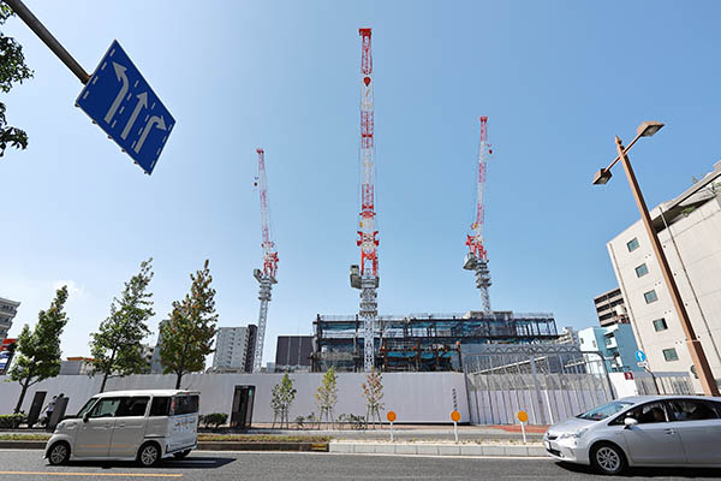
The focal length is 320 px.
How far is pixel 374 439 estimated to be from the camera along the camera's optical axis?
39.7 ft

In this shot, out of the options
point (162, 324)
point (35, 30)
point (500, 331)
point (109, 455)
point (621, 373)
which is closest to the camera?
point (35, 30)

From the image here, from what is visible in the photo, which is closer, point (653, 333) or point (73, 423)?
point (73, 423)

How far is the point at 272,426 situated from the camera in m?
19.4

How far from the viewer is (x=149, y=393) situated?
817cm

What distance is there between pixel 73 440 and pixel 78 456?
40 cm

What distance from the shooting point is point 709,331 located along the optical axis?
87.6 feet

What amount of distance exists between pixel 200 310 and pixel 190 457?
42.7 ft

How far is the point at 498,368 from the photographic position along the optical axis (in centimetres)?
2014

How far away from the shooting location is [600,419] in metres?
6.34

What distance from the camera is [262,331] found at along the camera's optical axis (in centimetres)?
7369

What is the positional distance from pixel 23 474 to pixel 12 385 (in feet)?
73.6

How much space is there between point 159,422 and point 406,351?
5563 centimetres

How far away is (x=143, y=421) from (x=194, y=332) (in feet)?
41.5

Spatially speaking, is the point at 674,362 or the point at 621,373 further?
the point at 674,362

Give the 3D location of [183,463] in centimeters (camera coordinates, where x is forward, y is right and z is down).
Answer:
(749, -412, 519)

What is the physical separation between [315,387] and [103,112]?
69.3 ft

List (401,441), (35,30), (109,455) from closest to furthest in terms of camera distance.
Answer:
(35,30), (109,455), (401,441)

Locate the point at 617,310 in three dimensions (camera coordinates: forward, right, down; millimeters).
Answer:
(59656, 47519, 13020)

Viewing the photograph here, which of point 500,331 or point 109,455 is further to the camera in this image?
point 500,331

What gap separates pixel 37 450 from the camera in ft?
33.7

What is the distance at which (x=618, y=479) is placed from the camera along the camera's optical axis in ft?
17.8

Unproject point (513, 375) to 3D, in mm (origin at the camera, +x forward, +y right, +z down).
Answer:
(18500, 8800, 7765)
